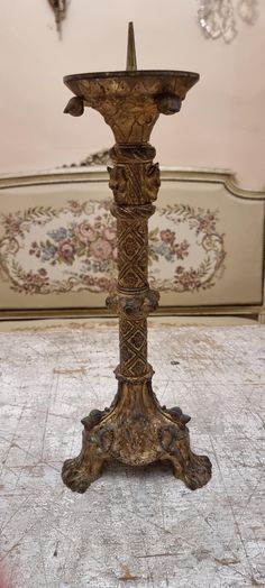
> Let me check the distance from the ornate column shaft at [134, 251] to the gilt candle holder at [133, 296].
1.7 in
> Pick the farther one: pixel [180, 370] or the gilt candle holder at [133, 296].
Pixel [180, 370]
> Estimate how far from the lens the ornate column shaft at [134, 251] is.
33.8 in
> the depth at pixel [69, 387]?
43.0 in
